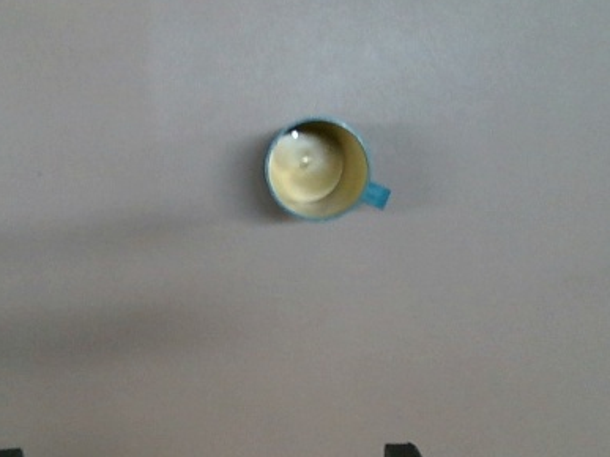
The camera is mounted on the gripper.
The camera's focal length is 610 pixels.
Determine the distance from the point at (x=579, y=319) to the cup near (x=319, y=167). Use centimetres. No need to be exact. Approximately 30 centimetres.
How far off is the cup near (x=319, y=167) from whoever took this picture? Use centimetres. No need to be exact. Approximately 57 centimetres.
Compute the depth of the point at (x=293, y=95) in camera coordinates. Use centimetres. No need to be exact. Approximately 56 centimetres.
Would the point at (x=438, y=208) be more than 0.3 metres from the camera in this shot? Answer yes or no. Yes.
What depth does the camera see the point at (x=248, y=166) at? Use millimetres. Approximately 565 millimetres.
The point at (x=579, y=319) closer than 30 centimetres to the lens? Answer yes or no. No.
